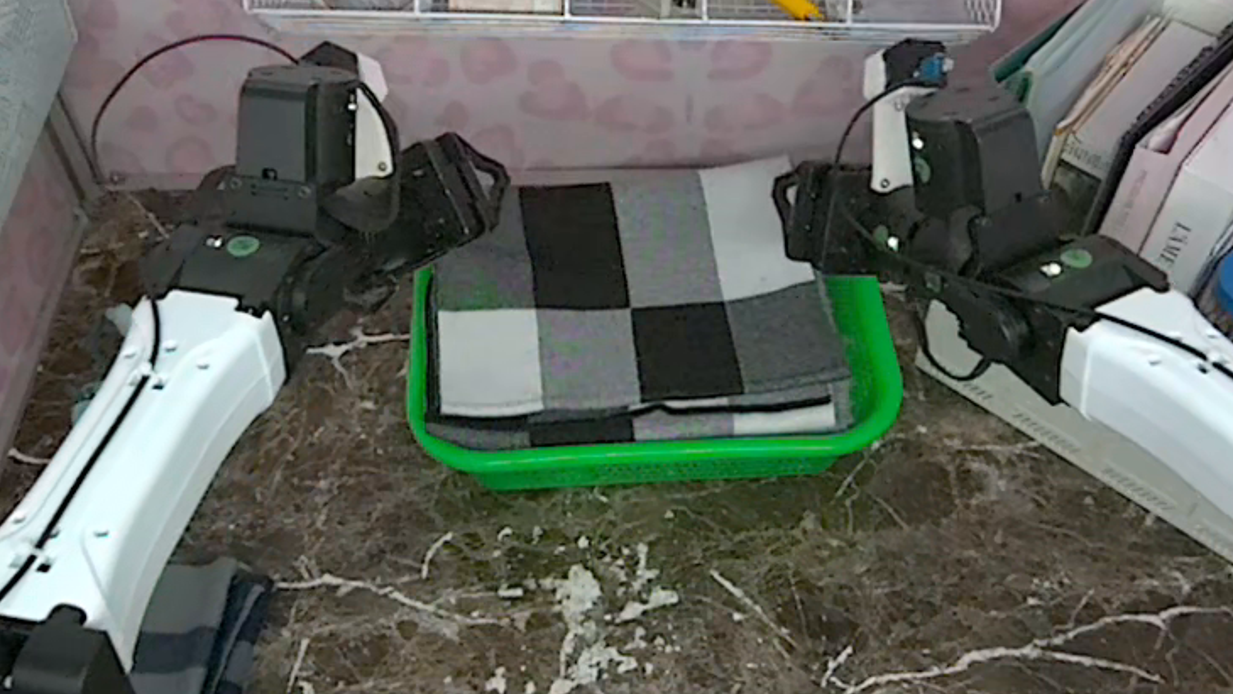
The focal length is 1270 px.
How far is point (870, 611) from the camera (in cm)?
94.6
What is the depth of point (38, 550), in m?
0.479
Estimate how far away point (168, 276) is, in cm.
59.9
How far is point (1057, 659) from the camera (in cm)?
92.1
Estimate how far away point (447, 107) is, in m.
1.215
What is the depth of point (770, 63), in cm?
117.7
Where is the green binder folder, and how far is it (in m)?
(1047, 70), 0.860 m
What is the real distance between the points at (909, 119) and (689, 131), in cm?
55.0
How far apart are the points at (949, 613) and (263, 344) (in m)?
0.590
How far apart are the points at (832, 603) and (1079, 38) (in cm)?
44.6
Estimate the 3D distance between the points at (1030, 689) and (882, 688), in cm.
10.7
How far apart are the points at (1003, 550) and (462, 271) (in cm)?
47.2
